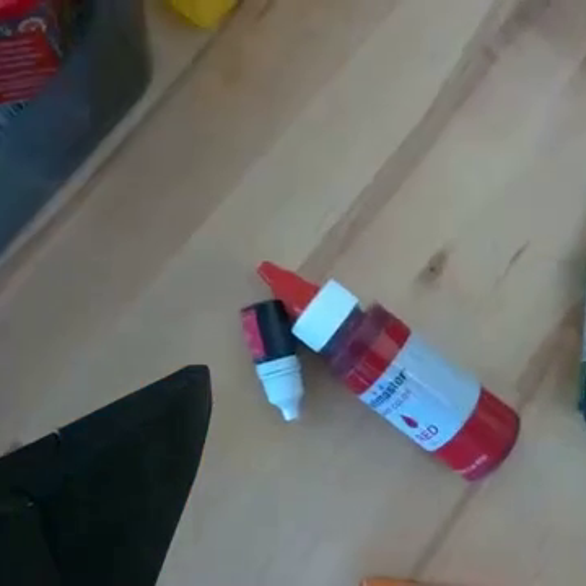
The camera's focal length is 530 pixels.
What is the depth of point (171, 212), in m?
0.226
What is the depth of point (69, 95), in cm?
18.3
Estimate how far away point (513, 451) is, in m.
0.236
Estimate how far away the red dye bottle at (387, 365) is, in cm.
20.6
